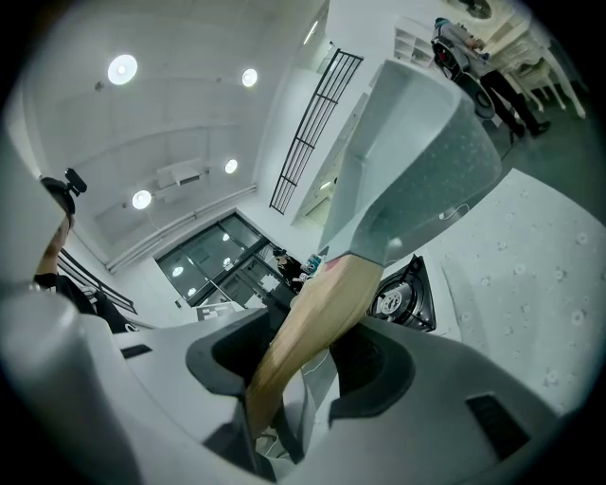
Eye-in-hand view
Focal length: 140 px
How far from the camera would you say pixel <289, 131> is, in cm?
The camera is 425.7 cm from pixel <289, 131>.
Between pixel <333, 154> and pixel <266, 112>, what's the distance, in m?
My estimate is 3.143 m.
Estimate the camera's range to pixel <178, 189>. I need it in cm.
About 383.0 cm.
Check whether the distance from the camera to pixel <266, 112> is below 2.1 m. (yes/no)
no
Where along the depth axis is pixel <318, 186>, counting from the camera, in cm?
Somewhere near 552.3 cm.
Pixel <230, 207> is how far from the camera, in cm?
Its depth is about 557.7 cm.
